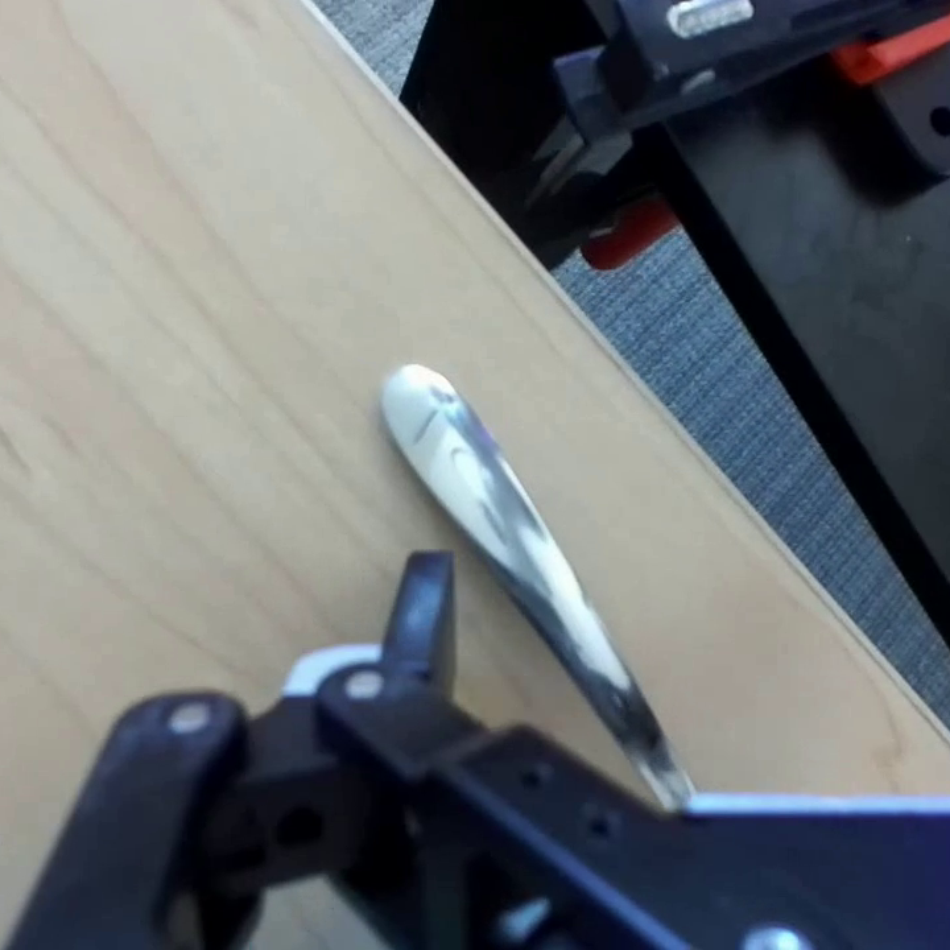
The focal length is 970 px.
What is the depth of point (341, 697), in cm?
11.2
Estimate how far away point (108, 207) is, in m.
0.153
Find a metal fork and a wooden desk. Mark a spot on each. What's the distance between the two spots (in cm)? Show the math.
Metal fork: pixel (525, 549), depth ≈ 16.1 cm
Wooden desk: pixel (9, 395), depth ≈ 14.6 cm
Difference across the image ≈ 8.1 cm
Depth difference = 16.1 − 14.6 = 1.5 cm
Distance = √(difference across the image² + depth difference²) = √(8.1² + 1.5²) = 8.2 cm
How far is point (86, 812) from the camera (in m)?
0.092
